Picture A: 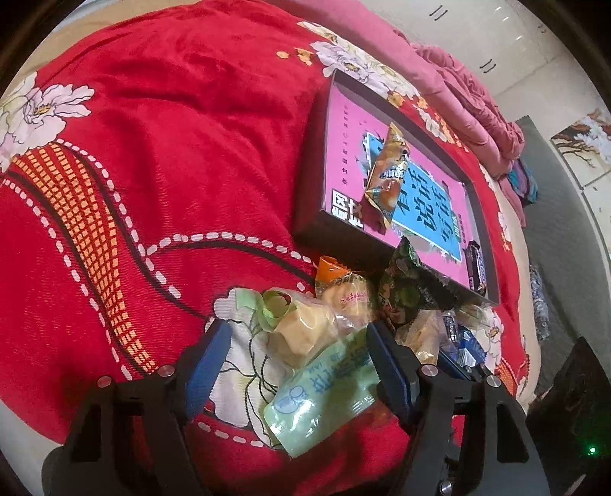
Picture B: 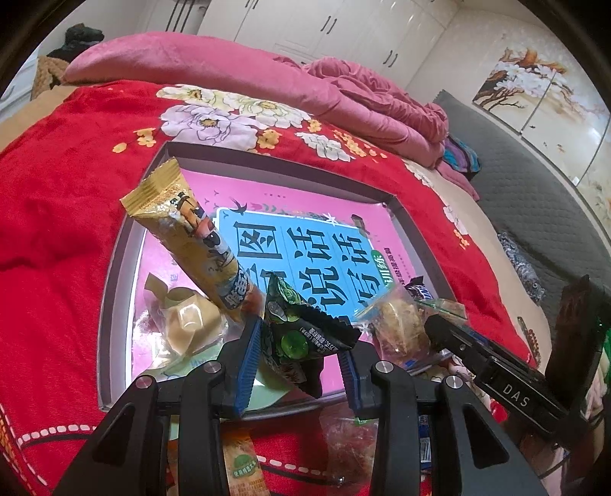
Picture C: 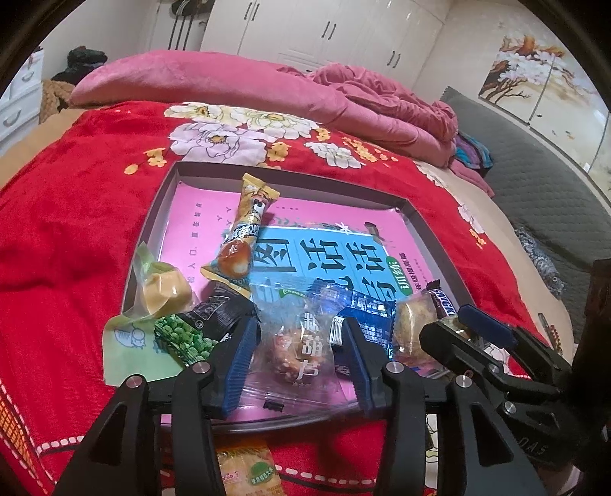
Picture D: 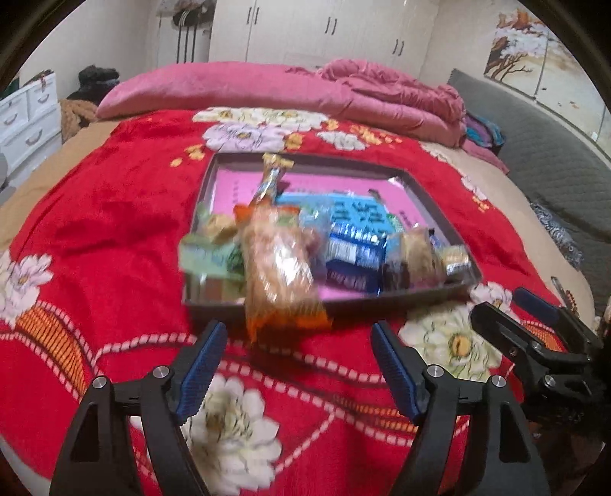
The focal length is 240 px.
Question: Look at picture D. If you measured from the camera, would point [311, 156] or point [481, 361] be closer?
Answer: point [481, 361]

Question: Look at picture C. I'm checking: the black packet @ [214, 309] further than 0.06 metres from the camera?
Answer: Yes.

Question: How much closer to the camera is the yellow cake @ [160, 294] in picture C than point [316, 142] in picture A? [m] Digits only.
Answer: 0.041

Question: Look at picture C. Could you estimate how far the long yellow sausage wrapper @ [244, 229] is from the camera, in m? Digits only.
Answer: 0.168

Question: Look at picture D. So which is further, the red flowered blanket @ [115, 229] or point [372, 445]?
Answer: red flowered blanket @ [115, 229]

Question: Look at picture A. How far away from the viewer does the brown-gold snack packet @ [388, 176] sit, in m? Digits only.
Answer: 0.177

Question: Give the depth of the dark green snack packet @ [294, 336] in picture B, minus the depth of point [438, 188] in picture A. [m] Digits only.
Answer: -0.191

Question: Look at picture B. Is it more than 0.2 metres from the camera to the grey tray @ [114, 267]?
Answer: No.

